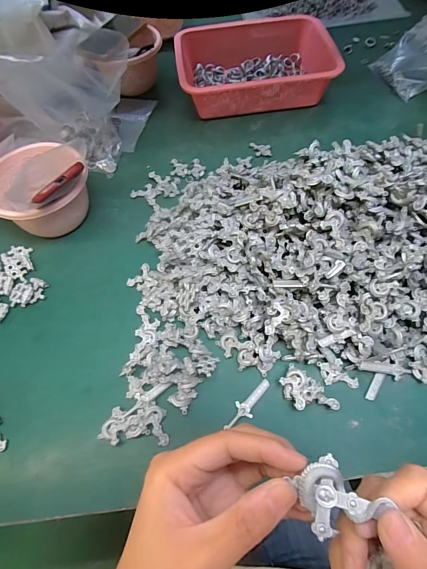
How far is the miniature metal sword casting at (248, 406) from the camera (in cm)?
39.5
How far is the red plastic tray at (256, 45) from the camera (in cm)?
68.6
